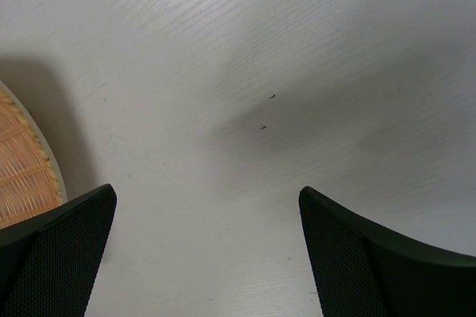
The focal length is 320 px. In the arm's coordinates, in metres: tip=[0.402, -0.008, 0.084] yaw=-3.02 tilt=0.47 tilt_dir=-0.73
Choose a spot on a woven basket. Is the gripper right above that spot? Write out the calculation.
Woven basket: pixel (12, 176)
Going straight down, the gripper lands at: (245, 129)
Gap right in the image ~ -0.229 m
Gap up in the image ~ -0.083 m
Image right, in the arm's axes = (cos(yaw), sin(yaw)) = (cos(-3.02), sin(-3.02)) = (-0.993, -0.121)
Image up, in the arm's axes = (-sin(yaw), cos(yaw)) = (0.121, -0.993)
Move = gap right * image right + gap up * image up = -0.229 * (-0.993, -0.121) + (-0.083) * (0.121, -0.993) = (0.217, 0.110) m
Goal = tip + move = (0.402, -0.008) + (0.217, 0.110) = (0.619, 0.102) m
Length of the move = sqrt(0.217**2 + 0.110**2) = 0.243 m
Lined up (within 0.02 m)? 0.243 >= 0.02, so no
